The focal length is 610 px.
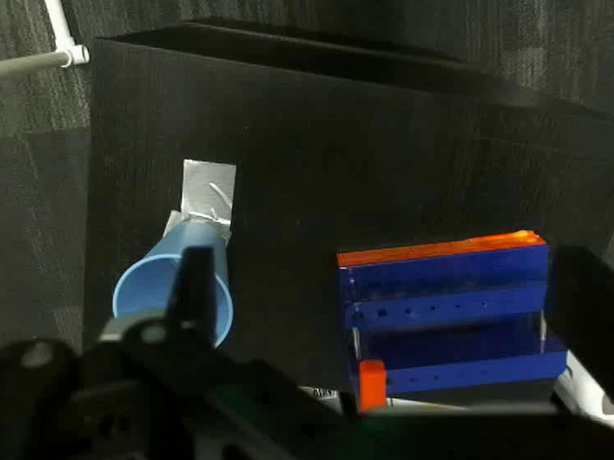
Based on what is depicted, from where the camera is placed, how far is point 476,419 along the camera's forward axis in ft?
0.309

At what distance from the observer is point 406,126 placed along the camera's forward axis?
0.557m

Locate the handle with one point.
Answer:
(373, 381)

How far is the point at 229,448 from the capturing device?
9.5 cm

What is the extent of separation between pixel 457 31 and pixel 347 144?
100.1cm

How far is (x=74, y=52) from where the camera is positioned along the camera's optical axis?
1.392m

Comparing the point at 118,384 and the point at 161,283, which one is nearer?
the point at 118,384

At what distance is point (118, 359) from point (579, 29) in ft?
5.110

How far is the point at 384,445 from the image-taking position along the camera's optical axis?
0.252ft

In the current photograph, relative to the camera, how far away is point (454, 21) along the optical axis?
1.428 m

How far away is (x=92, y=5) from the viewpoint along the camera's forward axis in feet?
4.625

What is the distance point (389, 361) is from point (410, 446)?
495 mm

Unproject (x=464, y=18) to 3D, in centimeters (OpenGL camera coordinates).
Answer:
(36.0, 48.7, -142.6)

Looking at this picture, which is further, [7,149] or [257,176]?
[7,149]

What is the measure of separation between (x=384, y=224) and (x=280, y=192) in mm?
107

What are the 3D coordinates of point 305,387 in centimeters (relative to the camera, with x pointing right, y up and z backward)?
(-0.2, -17.1, -65.4)

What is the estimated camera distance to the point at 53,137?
1517 mm
